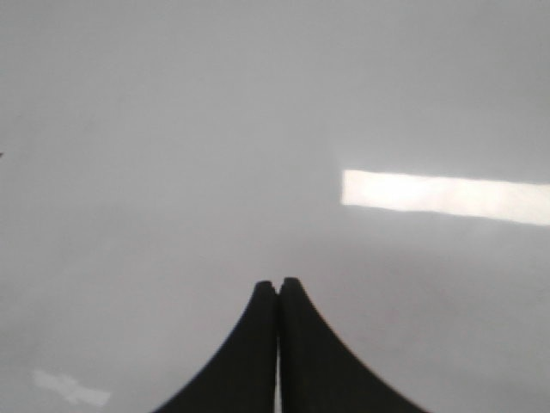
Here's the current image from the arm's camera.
When you look at this photo, can you tell me which of the two, the point at (8, 148) or the point at (311, 255), is positioned farther away from the camera that took it?
Answer:
Probably the point at (8, 148).
When you look at this photo, can you tell me which of the two, the point at (528, 74) or the point at (529, 390), is positioned farther away from the camera that took it?
Answer:
Probably the point at (528, 74).
When you look at this photo, can you tell me which of the two, the point at (67, 102) or the point at (109, 285), is positioned farther away from the camera that took it?
Answer:
Probably the point at (67, 102).
Compute the depth of the point at (400, 163) in camera coordinates. Measure in centimeters. Roughly is fine.
Answer:
Depth: 23 cm.
Find the distance between the point at (311, 255) and the point at (109, 285). Measure in centimeters. Roughly is fine.
Answer:
~12 cm
distance from the point at (67, 102) to the point at (528, 74)? Measure in centimeters. Roughly is fine.
Answer:
Looks like 30 cm.
